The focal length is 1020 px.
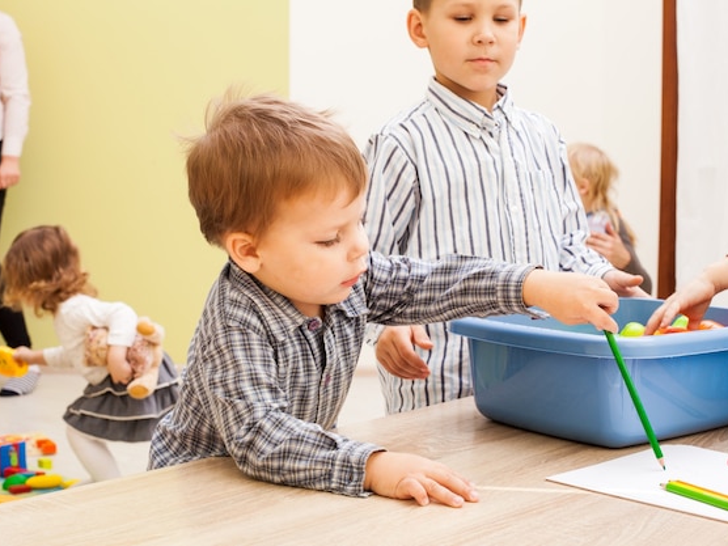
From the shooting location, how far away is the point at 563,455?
3.06ft

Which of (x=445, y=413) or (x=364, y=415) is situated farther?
(x=364, y=415)

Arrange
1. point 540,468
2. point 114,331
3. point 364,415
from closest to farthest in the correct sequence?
point 540,468, point 114,331, point 364,415

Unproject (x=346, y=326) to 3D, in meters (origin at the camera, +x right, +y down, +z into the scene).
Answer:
(-0.02, 0.05, 1.01)

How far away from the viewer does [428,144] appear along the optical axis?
139cm

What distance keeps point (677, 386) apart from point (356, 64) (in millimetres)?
2811

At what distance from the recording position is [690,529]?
724mm

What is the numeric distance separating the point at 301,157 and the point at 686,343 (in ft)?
1.27

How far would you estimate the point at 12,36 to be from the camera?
3731 millimetres

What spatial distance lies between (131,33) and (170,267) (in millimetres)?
898

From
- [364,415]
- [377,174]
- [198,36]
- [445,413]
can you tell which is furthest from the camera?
[198,36]

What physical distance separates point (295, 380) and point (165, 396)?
1654 mm

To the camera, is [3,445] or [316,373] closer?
[316,373]

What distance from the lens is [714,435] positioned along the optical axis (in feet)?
3.30

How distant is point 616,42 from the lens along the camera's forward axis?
3.46m

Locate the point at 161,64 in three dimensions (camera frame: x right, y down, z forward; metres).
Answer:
(-0.76, -0.78, 3.84)

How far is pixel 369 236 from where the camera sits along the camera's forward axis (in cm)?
137

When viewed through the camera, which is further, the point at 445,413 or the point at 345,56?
the point at 345,56

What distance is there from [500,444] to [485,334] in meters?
0.12

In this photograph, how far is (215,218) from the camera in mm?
932

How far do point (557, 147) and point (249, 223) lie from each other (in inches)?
28.9

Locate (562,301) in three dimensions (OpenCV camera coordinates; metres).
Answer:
(0.18, 0.03, 0.93)

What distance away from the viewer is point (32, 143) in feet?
13.1
